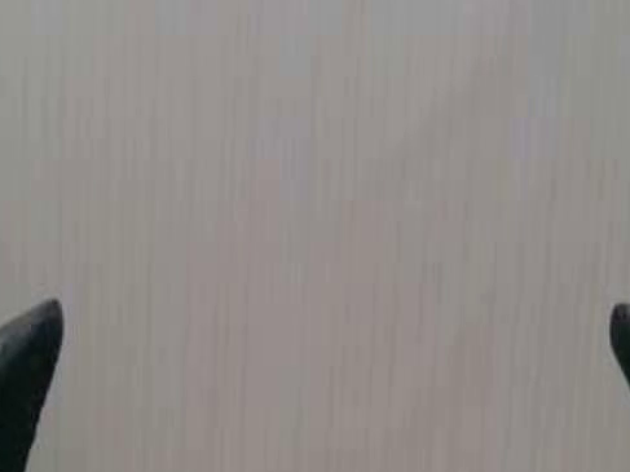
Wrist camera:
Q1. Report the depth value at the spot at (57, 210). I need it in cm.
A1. 100.9 centimetres

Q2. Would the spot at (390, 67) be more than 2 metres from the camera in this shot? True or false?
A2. false

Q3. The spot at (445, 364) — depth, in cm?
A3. 95.6 centimetres

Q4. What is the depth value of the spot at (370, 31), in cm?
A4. 94.1 centimetres

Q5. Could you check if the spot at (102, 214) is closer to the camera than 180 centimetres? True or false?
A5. true

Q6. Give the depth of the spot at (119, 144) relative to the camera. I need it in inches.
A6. 39.0 inches

